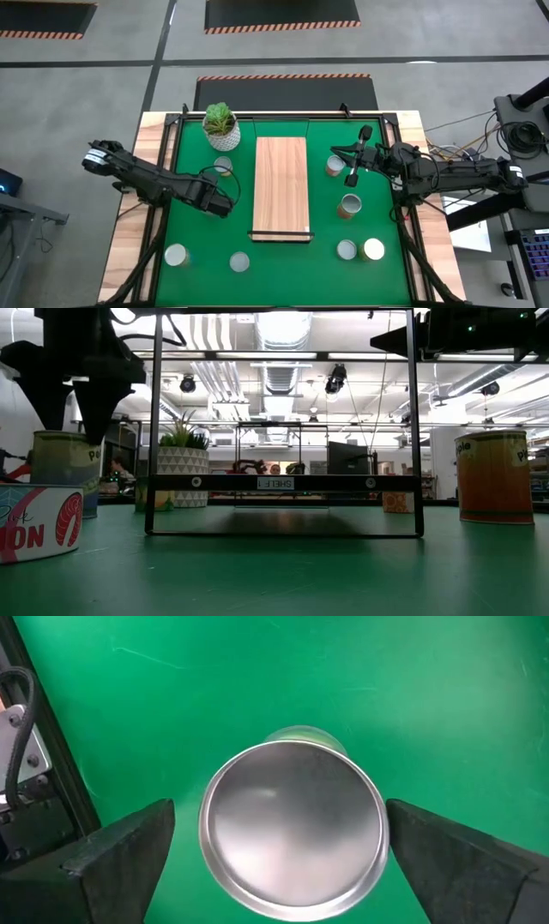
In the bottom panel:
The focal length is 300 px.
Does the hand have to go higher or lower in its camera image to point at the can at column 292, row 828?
The gripper should go down.
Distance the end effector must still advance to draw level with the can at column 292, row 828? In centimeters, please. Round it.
1 centimeter forward.
